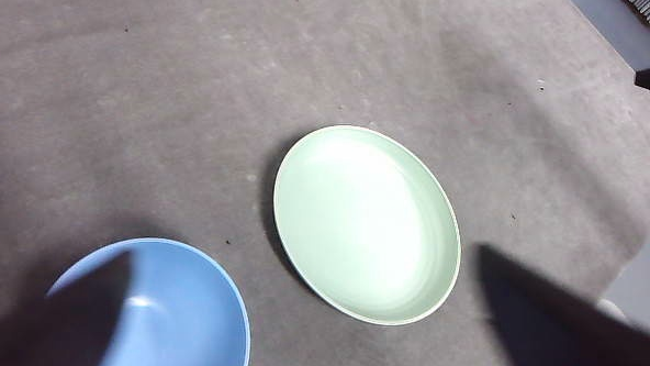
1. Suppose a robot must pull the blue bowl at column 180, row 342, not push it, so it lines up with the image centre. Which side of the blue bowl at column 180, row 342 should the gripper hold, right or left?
right
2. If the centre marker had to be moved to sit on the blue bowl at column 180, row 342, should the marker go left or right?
left
